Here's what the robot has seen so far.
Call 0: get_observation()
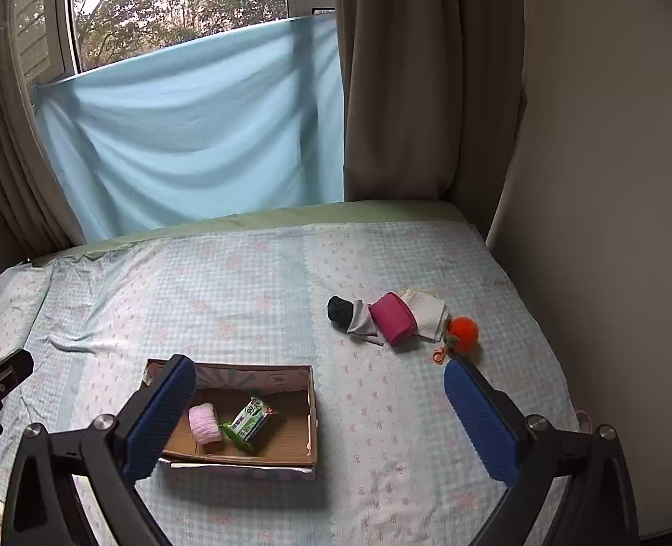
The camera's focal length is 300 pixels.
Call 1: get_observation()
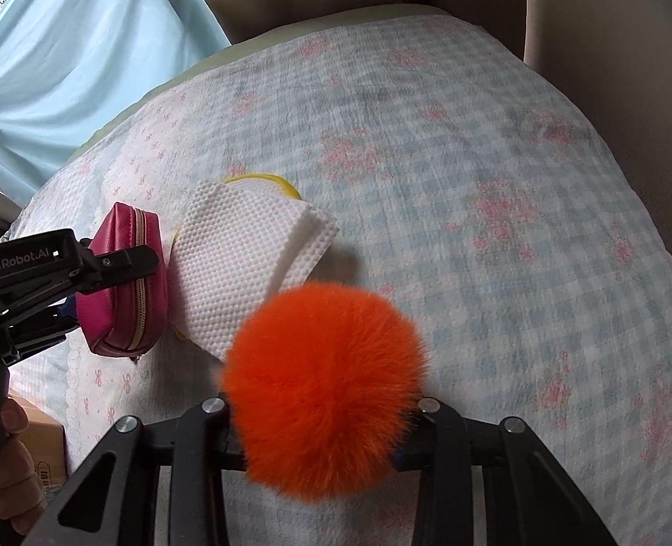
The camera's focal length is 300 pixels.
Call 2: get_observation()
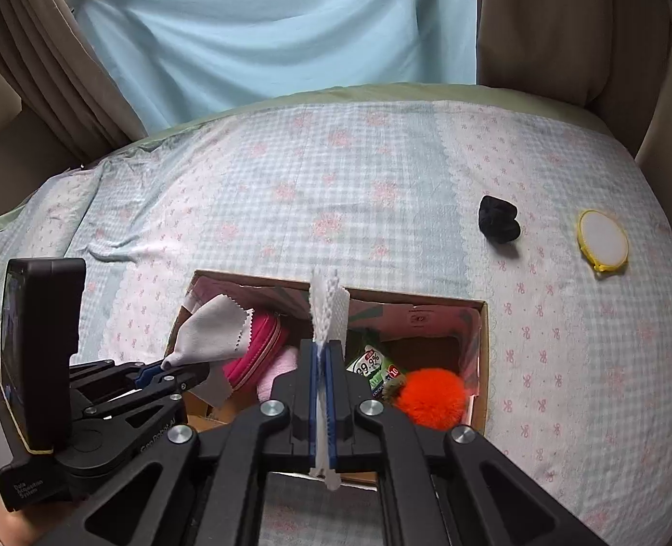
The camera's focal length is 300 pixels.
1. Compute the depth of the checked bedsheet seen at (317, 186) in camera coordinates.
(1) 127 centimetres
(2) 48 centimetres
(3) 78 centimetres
(2)
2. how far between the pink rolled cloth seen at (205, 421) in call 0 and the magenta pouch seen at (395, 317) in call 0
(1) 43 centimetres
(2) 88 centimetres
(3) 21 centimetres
(1)
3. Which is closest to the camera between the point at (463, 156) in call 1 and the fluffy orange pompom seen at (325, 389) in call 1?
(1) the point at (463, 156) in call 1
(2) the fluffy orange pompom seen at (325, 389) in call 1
(2)
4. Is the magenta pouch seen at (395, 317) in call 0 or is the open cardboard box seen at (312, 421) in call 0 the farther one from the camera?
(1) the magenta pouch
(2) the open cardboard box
(1)
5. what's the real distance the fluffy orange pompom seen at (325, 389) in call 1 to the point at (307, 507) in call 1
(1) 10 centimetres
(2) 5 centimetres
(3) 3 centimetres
(1)
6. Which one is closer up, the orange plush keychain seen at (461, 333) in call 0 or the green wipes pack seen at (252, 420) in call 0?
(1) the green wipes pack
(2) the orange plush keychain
(1)
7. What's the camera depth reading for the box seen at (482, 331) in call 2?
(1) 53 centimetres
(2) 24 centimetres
(2)
